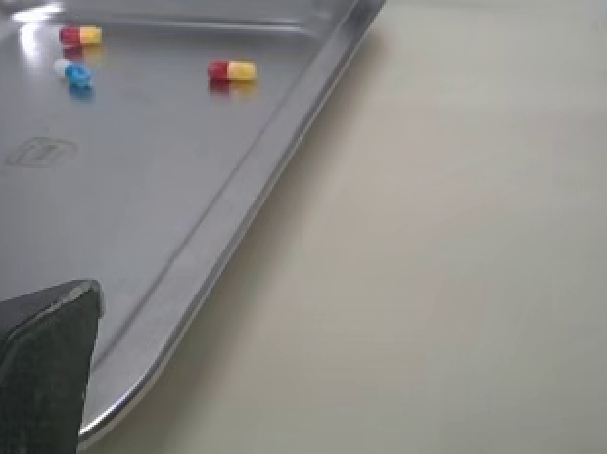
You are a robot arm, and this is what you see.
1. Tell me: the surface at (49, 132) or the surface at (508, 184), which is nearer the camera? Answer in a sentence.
Depth-wise, of the surface at (49, 132) and the surface at (508, 184), the nearer is the surface at (508, 184).
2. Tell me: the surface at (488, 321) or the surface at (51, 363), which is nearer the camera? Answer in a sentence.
Depth-wise, of the surface at (488, 321) and the surface at (51, 363), the nearer is the surface at (51, 363).
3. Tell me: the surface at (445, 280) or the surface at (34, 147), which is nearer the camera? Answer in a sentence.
Depth-wise, of the surface at (445, 280) and the surface at (34, 147), the nearer is the surface at (445, 280).
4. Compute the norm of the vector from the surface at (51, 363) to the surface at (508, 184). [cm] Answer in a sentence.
The segment joining the surface at (51, 363) and the surface at (508, 184) has a length of 17.6 centimetres.
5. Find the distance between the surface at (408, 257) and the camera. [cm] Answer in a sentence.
The picture puts the surface at (408, 257) at a depth of 20.6 centimetres.
